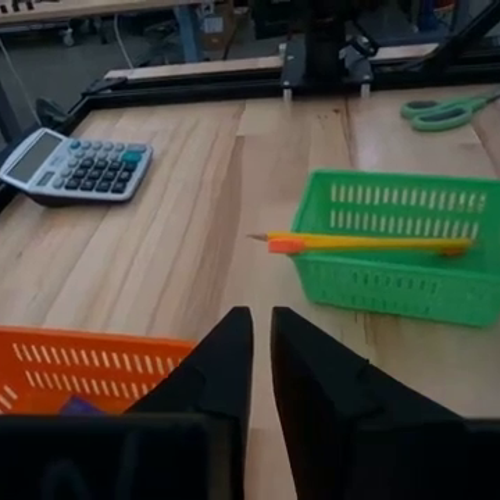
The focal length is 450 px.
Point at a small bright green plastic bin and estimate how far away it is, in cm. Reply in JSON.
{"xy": [415, 284], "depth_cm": 28.0}
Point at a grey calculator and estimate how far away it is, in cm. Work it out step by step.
Pixel: (67, 171)
Edge pixels: (6, 160), (139, 182)
Size in the image = √((139 - 6)² + (182 - 160)²) = 135 px
Real size ≈ 15.1 cm
Distance = focal length × real size / size in the image = 450 × 15.1 / 135 = 50.3 cm
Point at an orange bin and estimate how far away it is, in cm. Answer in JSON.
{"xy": [24, 367], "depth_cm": 29.3}
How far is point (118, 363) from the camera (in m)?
0.27
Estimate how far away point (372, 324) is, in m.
0.32
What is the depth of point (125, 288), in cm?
38.0
